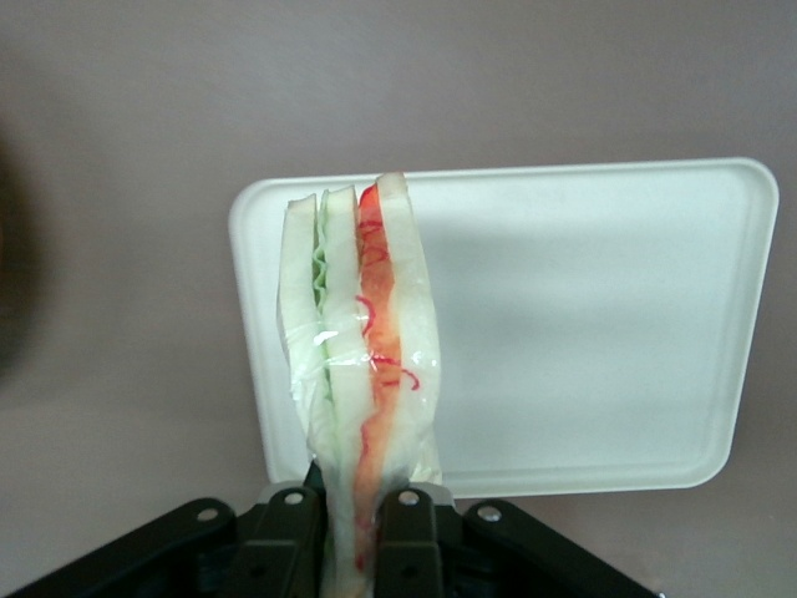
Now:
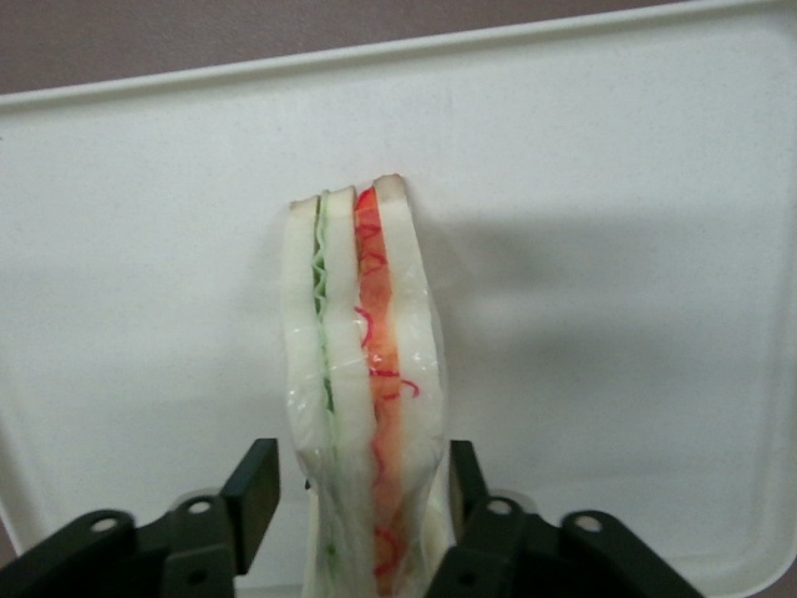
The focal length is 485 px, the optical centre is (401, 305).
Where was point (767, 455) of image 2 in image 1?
[715, 401]
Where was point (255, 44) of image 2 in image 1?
[460, 156]
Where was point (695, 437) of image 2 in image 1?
[676, 389]
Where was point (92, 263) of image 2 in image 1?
hidden
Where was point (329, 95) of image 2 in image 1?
[497, 186]
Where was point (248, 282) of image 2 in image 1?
[433, 284]
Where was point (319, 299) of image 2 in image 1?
moved
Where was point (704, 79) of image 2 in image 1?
[695, 193]
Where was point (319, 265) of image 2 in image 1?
moved
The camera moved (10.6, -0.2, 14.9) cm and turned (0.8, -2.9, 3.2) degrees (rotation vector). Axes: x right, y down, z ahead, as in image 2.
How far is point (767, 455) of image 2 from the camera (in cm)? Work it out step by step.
Same point in image 1: (715, 401)
Lens distortion: small
Corrected for the turn = (715, 401) rotated by (-0.8, 2.9, -3.2) degrees = (757, 393)
Disparity in y = 393 − 455 = -62 px
Pixels from centre = 393 − 305 = 88 px
Depth = (focal length × move down − pixels from centre × move ahead) ÷ disparity = (485 × (-0.2) − 88 × 14.9) ÷ (-62) = (-97 − 1311.2) ÷ (-62) = -1408.2 ÷ (-62) = 22.7 cm
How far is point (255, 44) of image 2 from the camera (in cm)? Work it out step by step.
Same point in image 1: (460, 156)
Lens distortion: small
Corrected for the turn = (460, 156) rotated by (-0.8, 2.9, -3.2) degrees = (476, 159)
Disparity in x = 476 − 255 = 221 px
Pixels from centre = 476 − 401 = 75 px
Depth = (focal length × move right − pixels from centre × move ahead) ÷ disparity = (485 × 10.6 − 75 × 14.9) ÷ 221 = (5141 − 1117.5) ÷ 221 = 4023.5 ÷ 221 = 18.2 cm
